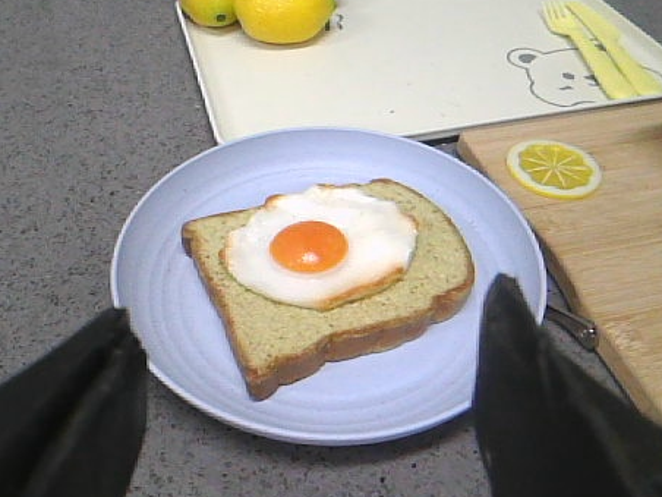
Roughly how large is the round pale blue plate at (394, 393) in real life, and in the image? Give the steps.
Physical span ≈ 21.6 cm
Edges: (112, 286), (545, 286)
Span in the image = 545 − 112 = 433 px
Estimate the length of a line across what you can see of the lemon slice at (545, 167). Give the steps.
Physical span ≈ 5.9 cm
Edges: (507, 161), (601, 177)
Span in the image = √((601 − 507)² + (177 − 161)²) = 95 px
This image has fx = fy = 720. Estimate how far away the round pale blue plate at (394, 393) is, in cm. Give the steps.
Distance from the camera = focal length × physical span / span in the image = 720 × 21.6 / 433 = 35.9 cm
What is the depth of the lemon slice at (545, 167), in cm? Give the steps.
Distance from the camera = focal length × physical span / span in the image = 720 × 5.9 / 95 = 44.7 cm
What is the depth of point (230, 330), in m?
0.35
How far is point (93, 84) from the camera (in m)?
0.56
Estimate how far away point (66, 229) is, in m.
0.43
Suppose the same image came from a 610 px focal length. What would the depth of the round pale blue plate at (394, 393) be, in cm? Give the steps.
Distance from the camera = focal length × physical span / span in the image = 610 × 21.6 / 433 = 30.4 cm
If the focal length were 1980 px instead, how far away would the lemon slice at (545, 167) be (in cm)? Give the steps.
Distance from the camera = focal length × physical span / span in the image = 1980 × 5.9 / 95 = 123.0 cm
